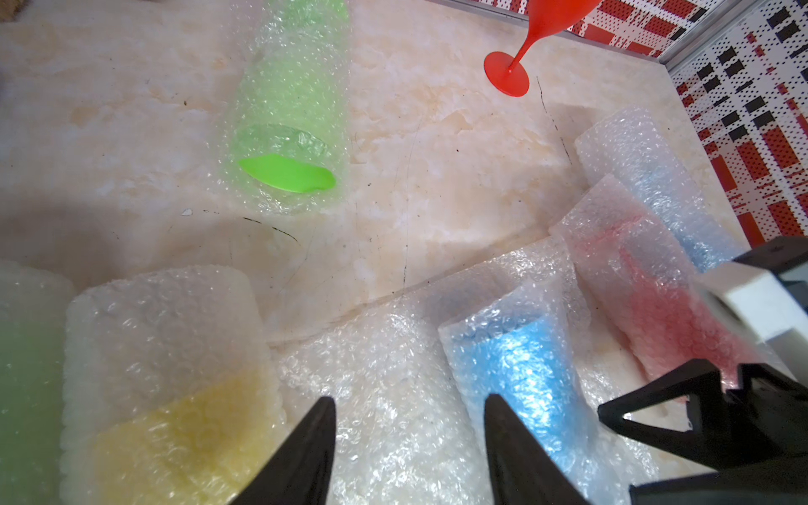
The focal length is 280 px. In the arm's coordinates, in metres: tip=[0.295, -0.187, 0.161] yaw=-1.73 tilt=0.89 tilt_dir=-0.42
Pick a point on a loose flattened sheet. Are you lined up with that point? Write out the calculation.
Loose flattened sheet: pixel (384, 371)
Spot straight below the gripper: (352, 387)
Gap right in the picture ≈ 0.026 m
Gap up in the picture ≈ 0.010 m
Picture right, in the arm's axes = (cos(yaw), sin(yaw)) = (cos(-1.73), sin(-1.73)) = (-0.159, -0.987)
Picture up, in the arm's axes = (-sin(yaw), cos(yaw)) = (0.987, -0.159)
Move = gap right × picture right + gap up × picture up = 0.026 × (-0.159, -0.987) + 0.010 × (0.987, -0.159) = (0.006, -0.027) m
New position = tip + move = (0.295, -0.187) + (0.006, -0.027) = (0.301, -0.214) m
Distance to move = √(0.006² + (-0.027)²) = 0.028 m
Lined up (within 0.02 m)? 0.028 ≥ 0.02, so no
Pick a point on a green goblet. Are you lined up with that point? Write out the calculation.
Green goblet: pixel (288, 88)
Spot straight below the gripper: (352, 387)
Gap right in the picture ≈ -0.068 m
Gap up in the picture ≈ 0.184 m
Picture right, in the arm's axes = (cos(yaw), sin(yaw)) = (cos(-1.73), sin(-1.73)) = (-0.159, -0.987)
Picture up, in the arm's axes = (-sin(yaw), cos(yaw)) = (0.987, -0.159)
Move = gap right × picture right + gap up × picture up = -0.068 × (-0.159, -0.987) + 0.184 × (0.987, -0.159) = (0.192, 0.038) m
New position = tip + move = (0.295, -0.187) + (0.192, 0.038) = (0.487, -0.149) m
Distance to move = √(0.192² + 0.038²) = 0.196 m
Lined up (within 0.02 m)? 0.196 ≥ 0.02, so no
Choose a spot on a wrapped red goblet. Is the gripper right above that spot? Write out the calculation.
Wrapped red goblet: pixel (655, 297)
Spot straight below the gripper: (352, 387)
Gap right in the picture ≈ 0.279 m
Gap up in the picture ≈ 0.072 m
Picture right, in the arm's axes = (cos(yaw), sin(yaw)) = (cos(-1.73), sin(-1.73)) = (-0.159, -0.987)
Picture up, in the arm's axes = (-sin(yaw), cos(yaw)) = (0.987, -0.159)
Move = gap right × picture right + gap up × picture up = 0.279 × (-0.159, -0.987) + 0.072 × (0.987, -0.159) = (0.027, -0.287) m
New position = tip + move = (0.295, -0.187) + (0.027, -0.287) = (0.322, -0.474) m
Distance to move = √(0.027² + (-0.287)²) = 0.288 m
Lined up (within 0.02 m)? 0.288 ≥ 0.02, so no
